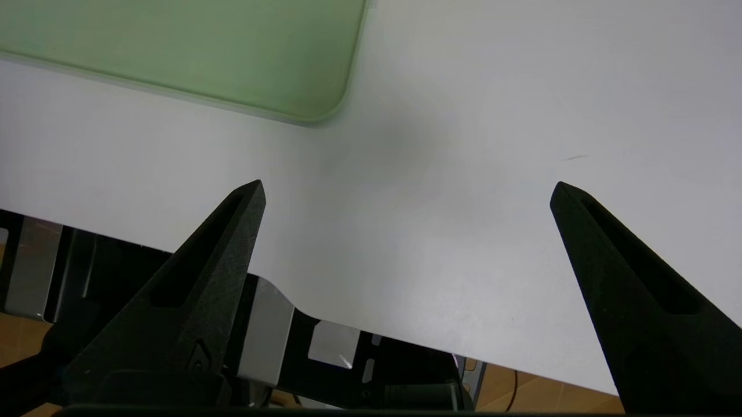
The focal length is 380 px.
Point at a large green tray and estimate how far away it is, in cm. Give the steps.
Location: (256, 54)
Endpoints: (42, 60), (352, 60)
Size in pixels = 352 - 42 = 310 px
True size ≈ 29.3 cm
Depth = focal length * true size / size in pixels = 380 * 29.3 / 310 = 35.9 cm
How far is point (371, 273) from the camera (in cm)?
33.3
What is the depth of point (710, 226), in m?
0.308
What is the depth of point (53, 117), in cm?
35.3
